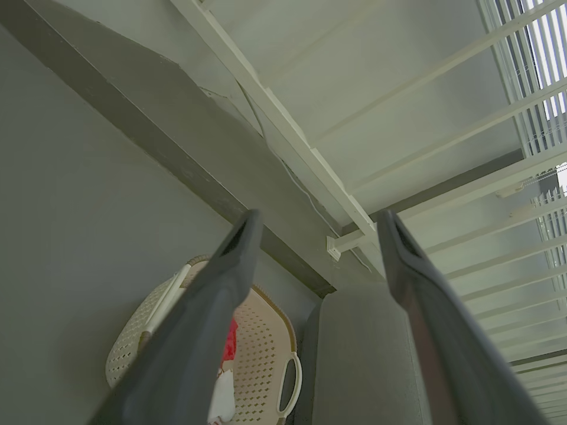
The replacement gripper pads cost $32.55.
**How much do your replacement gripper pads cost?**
They cost $32.55.

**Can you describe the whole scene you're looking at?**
You're looking at a tilted view of a room, with a perforated beige basket holding something red and something white near a plain grey surface. A pale frame with slats stretches across the upper right, and a thin cable runs along the wall. Your two dark gripper fingers reach in from the bottom.

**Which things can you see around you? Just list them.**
Beige basket, red item, white item, slatted pale frame, thin cable, gripper fingers

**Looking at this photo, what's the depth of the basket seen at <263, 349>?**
approximately 60.3 centimeters

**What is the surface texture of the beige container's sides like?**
Its sides are covered with many small holes.

